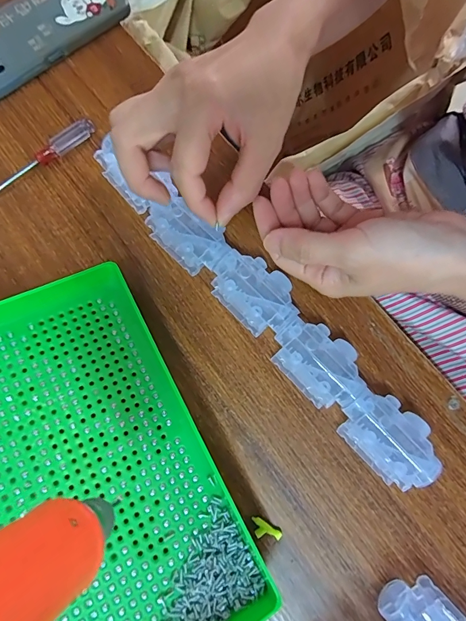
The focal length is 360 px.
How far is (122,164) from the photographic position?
0.21m

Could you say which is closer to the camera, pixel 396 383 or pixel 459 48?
pixel 396 383

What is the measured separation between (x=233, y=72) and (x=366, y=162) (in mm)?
293

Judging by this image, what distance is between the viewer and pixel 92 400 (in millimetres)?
248

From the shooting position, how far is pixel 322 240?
213 mm

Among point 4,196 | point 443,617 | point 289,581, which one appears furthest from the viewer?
point 4,196

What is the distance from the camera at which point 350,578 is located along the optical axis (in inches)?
9.27

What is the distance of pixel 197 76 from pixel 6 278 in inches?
8.66

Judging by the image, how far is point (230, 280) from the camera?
0.848ft

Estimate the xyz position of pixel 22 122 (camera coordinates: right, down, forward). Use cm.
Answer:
(-19.1, -17.1, 33.0)

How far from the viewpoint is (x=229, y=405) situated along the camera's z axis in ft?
0.87

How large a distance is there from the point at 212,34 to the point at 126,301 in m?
0.49

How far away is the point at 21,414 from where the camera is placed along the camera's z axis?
237 millimetres

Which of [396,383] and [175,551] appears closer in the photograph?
[175,551]

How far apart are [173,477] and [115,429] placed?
51 millimetres

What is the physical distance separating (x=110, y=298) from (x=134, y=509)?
14.9 centimetres

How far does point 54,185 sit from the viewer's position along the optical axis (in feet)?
1.03

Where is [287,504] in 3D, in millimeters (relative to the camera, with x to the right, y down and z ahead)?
(38, 138, 248)

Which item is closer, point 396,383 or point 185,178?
point 185,178

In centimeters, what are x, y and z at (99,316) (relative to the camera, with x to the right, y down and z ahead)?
(-10.1, 0.5, 27.1)

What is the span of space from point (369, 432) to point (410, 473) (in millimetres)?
35

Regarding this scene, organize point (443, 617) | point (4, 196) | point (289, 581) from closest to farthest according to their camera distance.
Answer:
point (443, 617) < point (289, 581) < point (4, 196)

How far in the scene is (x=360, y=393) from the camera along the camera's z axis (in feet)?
0.79
